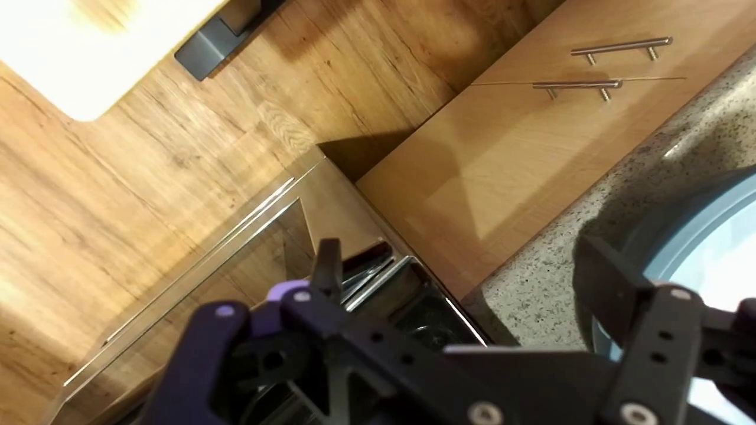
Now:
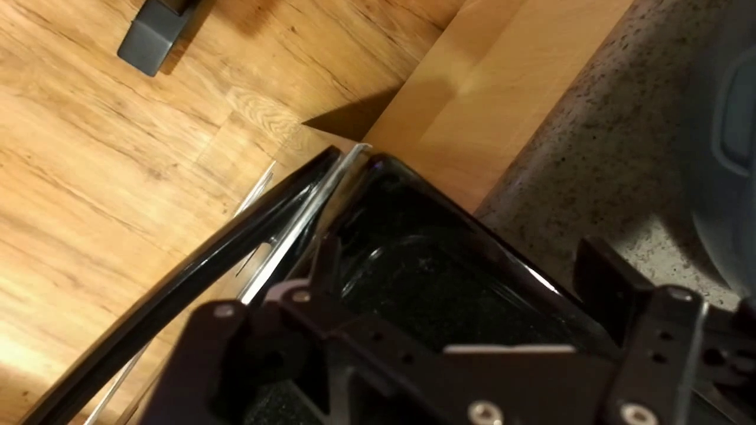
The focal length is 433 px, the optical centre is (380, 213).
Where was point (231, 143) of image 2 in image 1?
[251, 148]
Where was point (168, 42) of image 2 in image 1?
[220, 55]
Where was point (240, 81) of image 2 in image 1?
[272, 97]
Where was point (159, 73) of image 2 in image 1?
[206, 78]
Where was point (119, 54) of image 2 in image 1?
[175, 55]
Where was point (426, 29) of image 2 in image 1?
[441, 87]
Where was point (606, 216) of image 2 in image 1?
[545, 319]
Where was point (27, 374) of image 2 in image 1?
[17, 315]
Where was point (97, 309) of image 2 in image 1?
[96, 269]
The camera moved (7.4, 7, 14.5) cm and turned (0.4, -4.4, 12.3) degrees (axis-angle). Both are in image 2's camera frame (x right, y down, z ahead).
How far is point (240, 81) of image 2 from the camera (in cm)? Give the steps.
Same point in image 1: (272, 97)
Lens distortion: small
Without the rotation = (272, 97) rotated by (-0.4, 4.4, -12.3) degrees = (285, 124)
Shift in x = 285 - 240 = 45 px
Pixels from centre = 285 - 380 = -95 px
Depth = (focal length * move right - pixels from centre * move ahead) / shift = (433 * 7.4 - (-95) * 14.5) / 45 = (3204.2 - (-1377.5)) / 45 = 4581.7 / 45 = 101.8 cm
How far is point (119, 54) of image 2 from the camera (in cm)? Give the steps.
Same point in image 1: (175, 55)
Lens distortion: small
Without the rotation = (175, 55) rotated by (-0.4, 4.4, -12.3) degrees = (187, 106)
Shift in x = 187 - 119 = 68 px
Pixels from centre = 187 - 380 = -193 px
Depth = (focal length * move right - pixels from centre * move ahead) / shift = (433 * 7.4 - (-193) * 14.5) / 68 = (3204.2 - (-2798.5)) / 68 = 6002.7 / 68 = 88.3 cm
